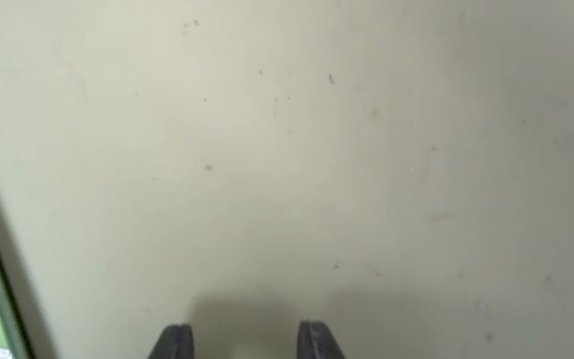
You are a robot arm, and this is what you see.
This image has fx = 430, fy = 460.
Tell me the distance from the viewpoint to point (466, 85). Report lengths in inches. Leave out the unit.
5.1

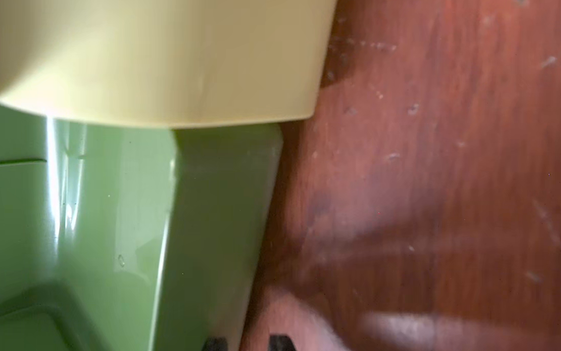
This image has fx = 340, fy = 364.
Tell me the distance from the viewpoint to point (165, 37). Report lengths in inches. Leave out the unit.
2.2

